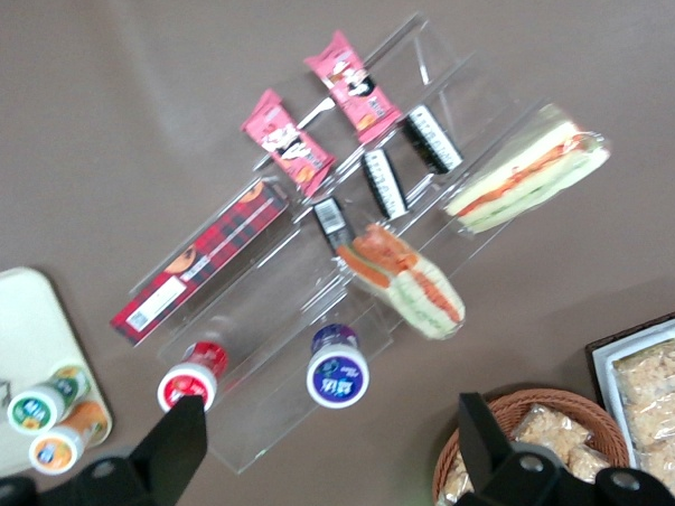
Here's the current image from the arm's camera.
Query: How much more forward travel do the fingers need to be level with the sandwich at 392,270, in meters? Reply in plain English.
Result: Along the tool axis, the sandwich at 392,270 sits beyond the tool tip by 0.205 meters.
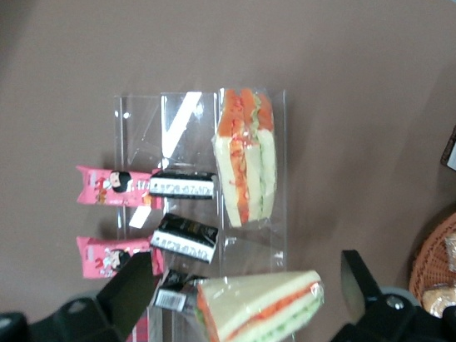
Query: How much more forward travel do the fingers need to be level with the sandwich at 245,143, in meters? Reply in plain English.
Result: Along the tool axis, the sandwich at 245,143 sits beyond the tool tip by 0.115 meters.
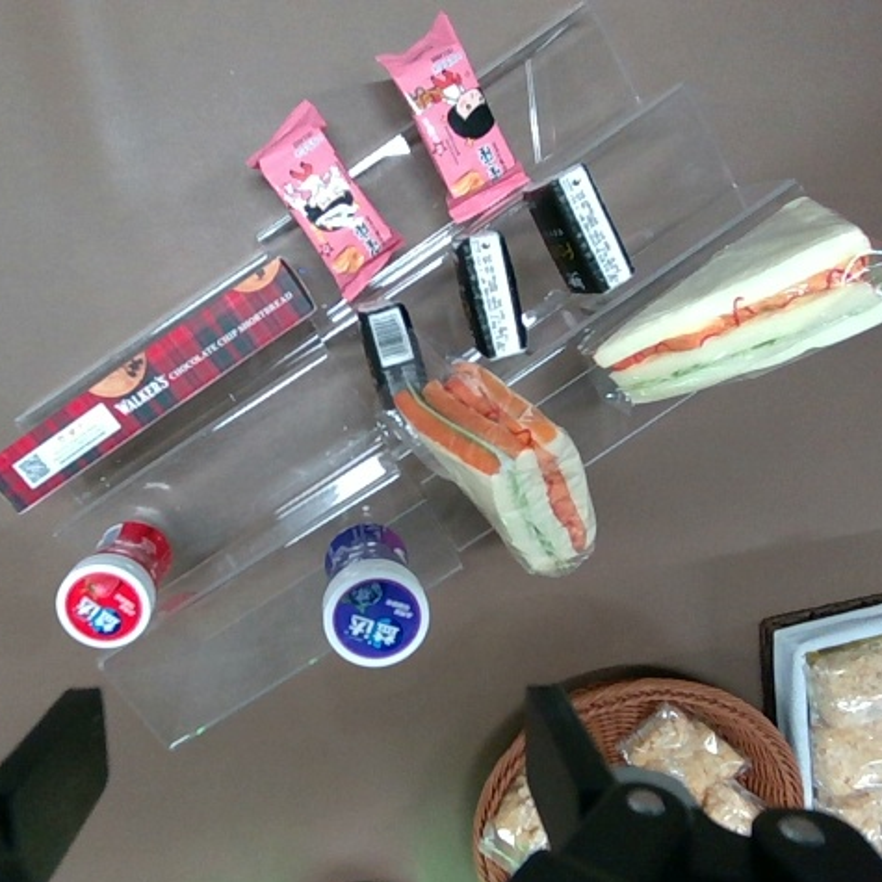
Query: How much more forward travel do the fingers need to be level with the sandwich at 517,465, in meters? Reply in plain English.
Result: Along the tool axis, the sandwich at 517,465 sits beyond the tool tip by 0.179 meters.
